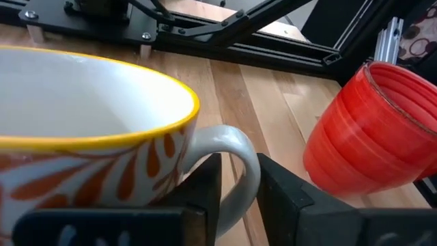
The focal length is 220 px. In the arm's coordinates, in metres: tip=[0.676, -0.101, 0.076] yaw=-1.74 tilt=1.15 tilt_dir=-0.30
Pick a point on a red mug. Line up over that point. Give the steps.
Red mug: pixel (368, 136)
Spot straight below the gripper: (206, 221)
Offset right in the image ≈ 0.095 m
Offset up in the image ≈ 0.037 m
Image right, in the arm's axes = (cos(yaw), sin(yaw)) = (cos(-1.74), sin(-1.74)) = (-0.168, -0.986)
Image up, in the arm's axes = (-sin(yaw), cos(yaw)) = (0.986, -0.168)
Move = offset right × image right + offset up × image up = 0.095 × (-0.168, -0.986) + 0.037 × (0.986, -0.168) = (0.021, -0.100) m
New position = tip + move = (0.676, -0.101) + (0.021, -0.100) = (0.697, -0.201) m
Distance to move = √(0.021² + (-0.100)²) = 0.102 m
Lined up before the move (within 0.02 m)? 0.102 ≥ 0.02, so no
